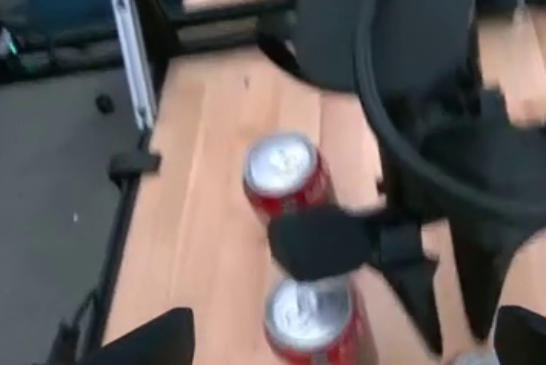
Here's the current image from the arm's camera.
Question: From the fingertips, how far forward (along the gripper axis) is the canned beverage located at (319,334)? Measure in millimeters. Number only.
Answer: 155

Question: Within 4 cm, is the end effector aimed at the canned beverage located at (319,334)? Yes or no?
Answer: no

